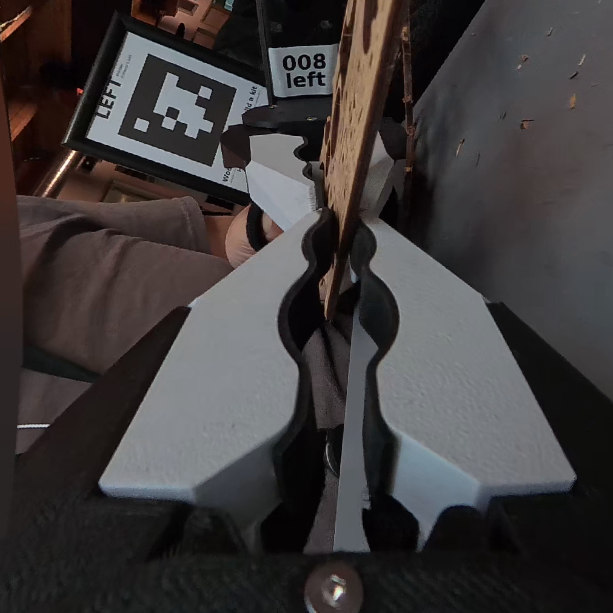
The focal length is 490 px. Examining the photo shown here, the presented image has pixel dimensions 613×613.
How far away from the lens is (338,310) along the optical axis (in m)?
0.328

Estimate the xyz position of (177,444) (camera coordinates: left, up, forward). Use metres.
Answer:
(0.018, -0.019, 0.074)

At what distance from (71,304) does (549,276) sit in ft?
0.923

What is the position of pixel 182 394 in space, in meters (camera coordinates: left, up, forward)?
(0.019, -0.013, 0.081)

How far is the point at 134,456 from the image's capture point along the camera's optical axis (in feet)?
0.239

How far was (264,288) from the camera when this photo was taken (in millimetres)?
102

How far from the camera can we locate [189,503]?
67 millimetres

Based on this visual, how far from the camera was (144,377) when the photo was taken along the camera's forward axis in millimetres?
84

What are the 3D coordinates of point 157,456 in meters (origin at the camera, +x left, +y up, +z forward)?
(0.020, -0.020, 0.073)

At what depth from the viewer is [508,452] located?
0.069 meters

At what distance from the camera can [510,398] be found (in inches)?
3.00

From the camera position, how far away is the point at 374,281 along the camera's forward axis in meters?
0.102

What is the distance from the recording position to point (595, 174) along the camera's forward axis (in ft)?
0.415
